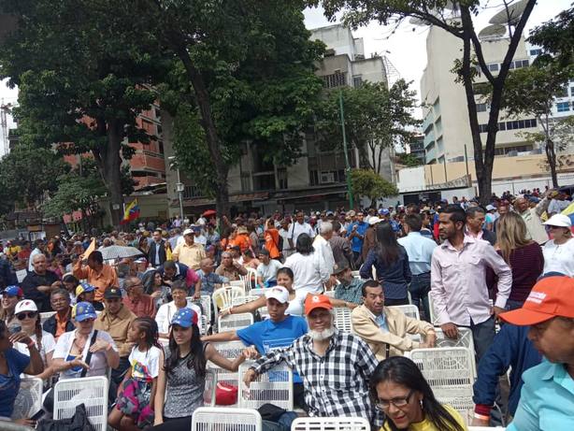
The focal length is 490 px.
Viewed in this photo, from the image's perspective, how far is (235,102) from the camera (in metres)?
30.2

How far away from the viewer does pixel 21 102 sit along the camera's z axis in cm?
2612

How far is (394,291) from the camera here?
5871mm

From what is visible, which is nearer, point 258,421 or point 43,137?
point 258,421

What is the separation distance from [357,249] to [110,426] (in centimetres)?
859

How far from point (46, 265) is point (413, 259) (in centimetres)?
547

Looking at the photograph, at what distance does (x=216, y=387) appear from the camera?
14.0ft

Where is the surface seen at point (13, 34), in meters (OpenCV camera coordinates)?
(-5.90, -3.91, 10.65)

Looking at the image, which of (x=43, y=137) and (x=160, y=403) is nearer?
(x=160, y=403)

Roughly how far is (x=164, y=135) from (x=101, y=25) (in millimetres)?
26721

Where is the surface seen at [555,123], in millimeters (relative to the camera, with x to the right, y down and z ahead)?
(21741, -7411, 39906)

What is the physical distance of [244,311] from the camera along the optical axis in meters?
5.70

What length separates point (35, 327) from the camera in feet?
16.9

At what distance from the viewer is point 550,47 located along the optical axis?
41.5 ft

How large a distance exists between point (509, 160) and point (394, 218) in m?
34.0

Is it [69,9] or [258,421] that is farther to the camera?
[69,9]

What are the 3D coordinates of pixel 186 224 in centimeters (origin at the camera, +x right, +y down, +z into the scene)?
(-379, 35, 1859)

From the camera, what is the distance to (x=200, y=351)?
4.13m

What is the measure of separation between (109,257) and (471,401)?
7229 mm

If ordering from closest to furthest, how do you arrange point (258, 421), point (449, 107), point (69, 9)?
1. point (258, 421)
2. point (69, 9)
3. point (449, 107)

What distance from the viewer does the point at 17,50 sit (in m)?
10.6

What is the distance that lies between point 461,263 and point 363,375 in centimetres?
139

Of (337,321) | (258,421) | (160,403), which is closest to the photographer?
(258,421)
